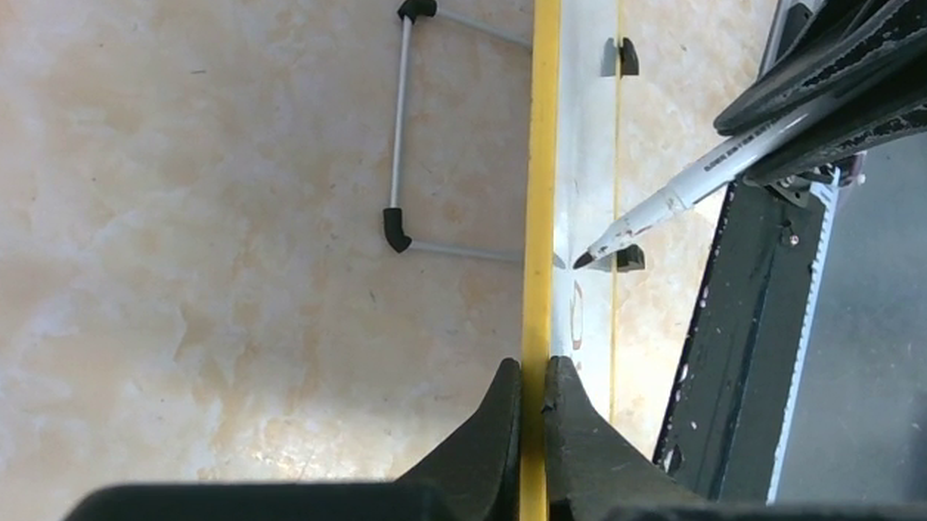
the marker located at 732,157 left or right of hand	right
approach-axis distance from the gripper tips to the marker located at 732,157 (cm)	5.5
